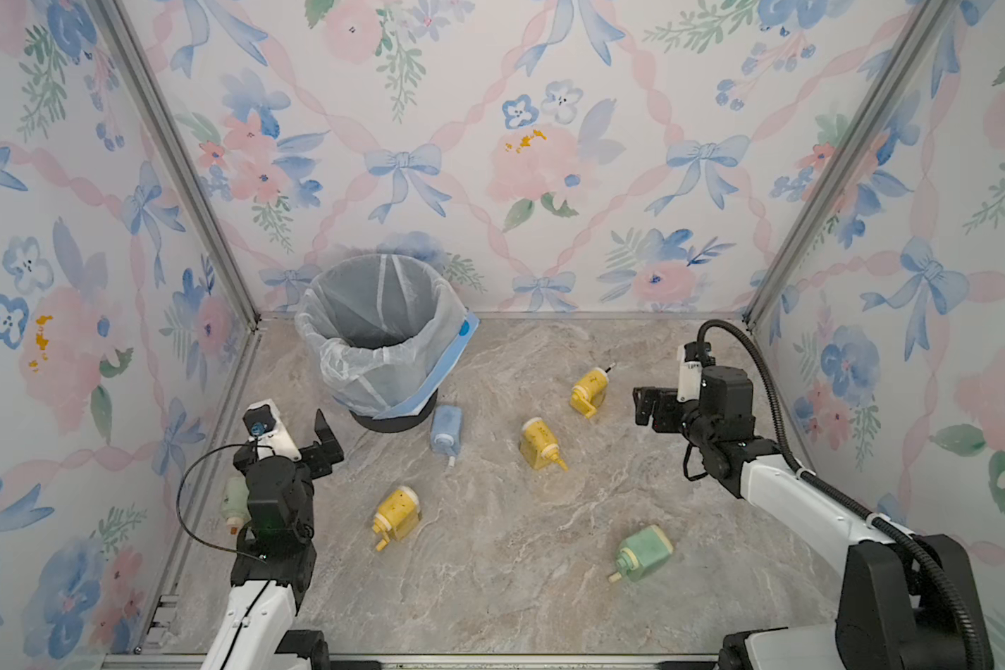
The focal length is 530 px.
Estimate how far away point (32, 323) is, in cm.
63.0
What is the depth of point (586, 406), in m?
1.004
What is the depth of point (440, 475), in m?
0.979
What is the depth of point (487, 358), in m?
1.159
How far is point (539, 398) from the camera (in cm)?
109.1
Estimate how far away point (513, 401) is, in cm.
108.3
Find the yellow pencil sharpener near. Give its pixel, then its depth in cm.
(397, 517), 84.8 cm
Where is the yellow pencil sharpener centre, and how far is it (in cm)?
(538, 444), 93.2 cm
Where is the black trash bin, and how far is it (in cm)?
(383, 426), 103.4 cm
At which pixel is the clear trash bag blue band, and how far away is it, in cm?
(392, 328), 103.1 cm
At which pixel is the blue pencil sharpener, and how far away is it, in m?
(447, 421), 0.959 m
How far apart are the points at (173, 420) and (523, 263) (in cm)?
76.0
